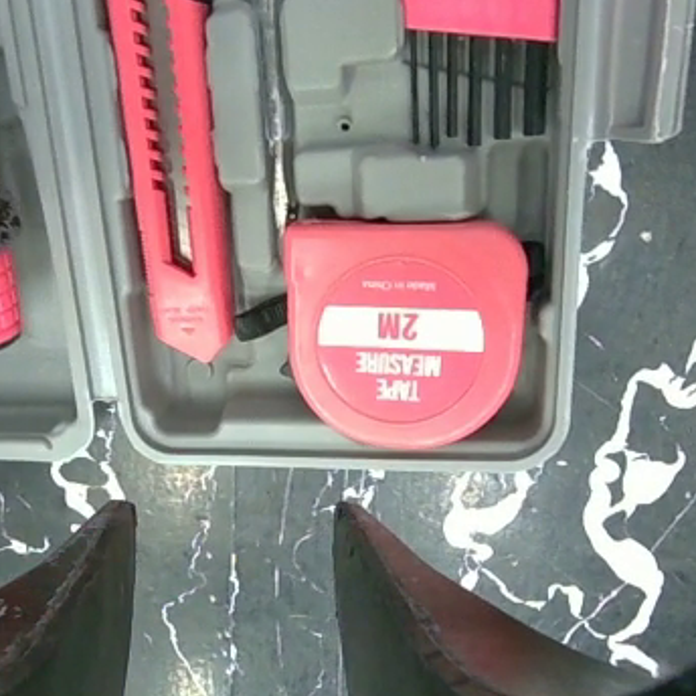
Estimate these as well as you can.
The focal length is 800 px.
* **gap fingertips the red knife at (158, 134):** 11.3 cm
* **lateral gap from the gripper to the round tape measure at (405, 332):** Right by 4.1 cm
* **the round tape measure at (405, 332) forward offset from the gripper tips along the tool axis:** 6.2 cm
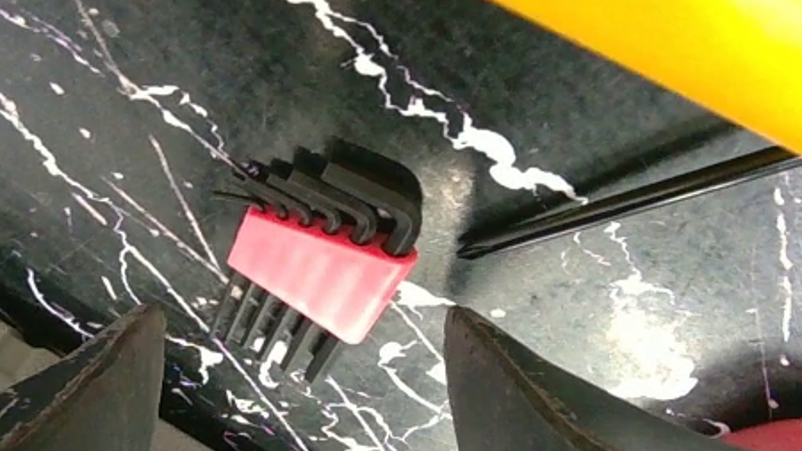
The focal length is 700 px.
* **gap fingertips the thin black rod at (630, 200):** 6.8 cm
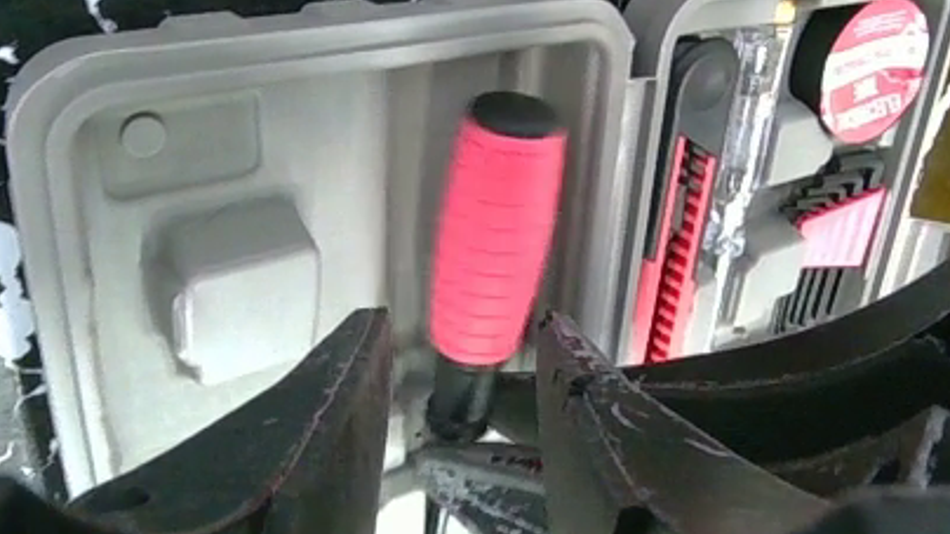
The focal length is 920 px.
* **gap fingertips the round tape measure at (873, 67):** 16.4 cm
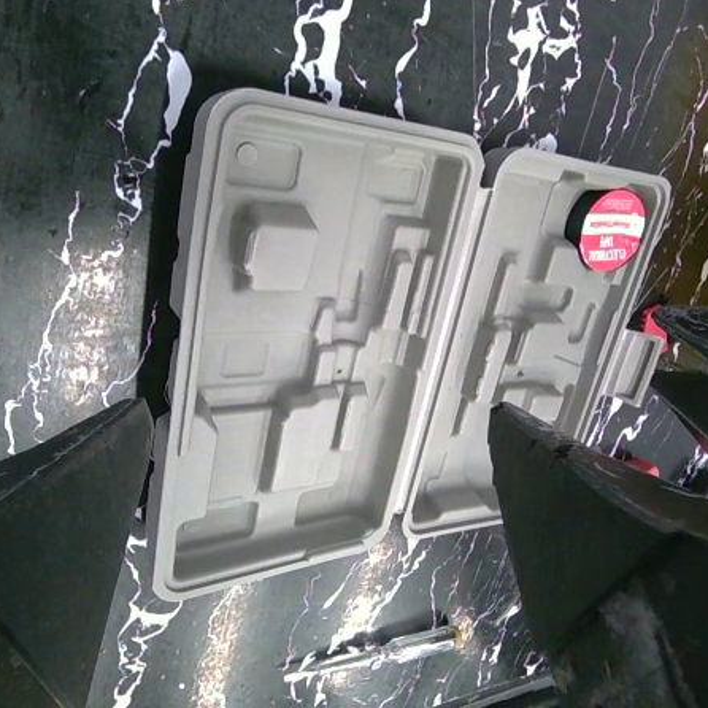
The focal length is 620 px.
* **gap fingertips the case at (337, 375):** 12.5 cm
